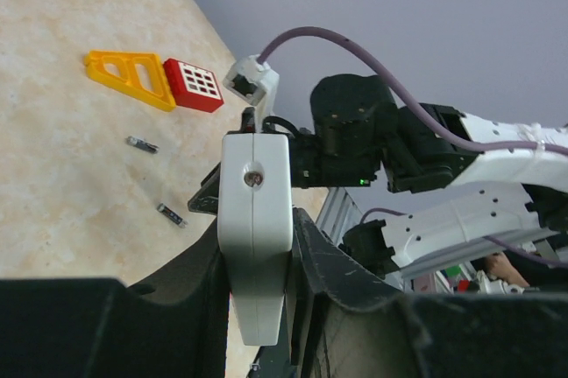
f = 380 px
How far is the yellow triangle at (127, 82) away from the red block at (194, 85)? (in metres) 0.11 metres
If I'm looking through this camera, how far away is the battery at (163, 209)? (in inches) 19 inches
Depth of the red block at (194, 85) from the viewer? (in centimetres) 59 centimetres
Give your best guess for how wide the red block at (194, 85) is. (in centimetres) 10 centimetres
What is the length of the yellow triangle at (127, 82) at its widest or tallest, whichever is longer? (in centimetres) 12 centimetres
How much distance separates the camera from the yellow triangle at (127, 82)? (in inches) 20 inches
